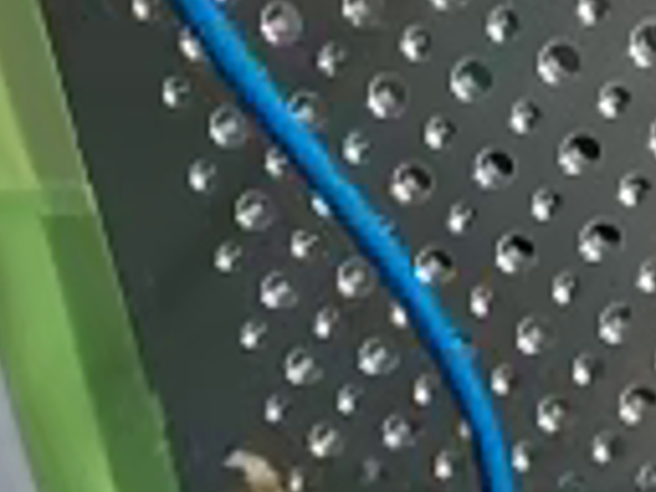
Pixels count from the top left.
[request] Which is the closer of the two, the green tape located at <2, 176> or the point at <433, 69>?
[reply] The point at <433, 69>.
[request] At what distance from the camera does the point at <120, 38> appear?
[reply] 0.362m.
[request] Is the point at <222, 279> less than 0.8m away from where the picture was taken? Write 1 for yes and 0 for no.
[reply] 1
[request] What's the camera's distance to the point at <653, 448>?
[reply] 0.347m.
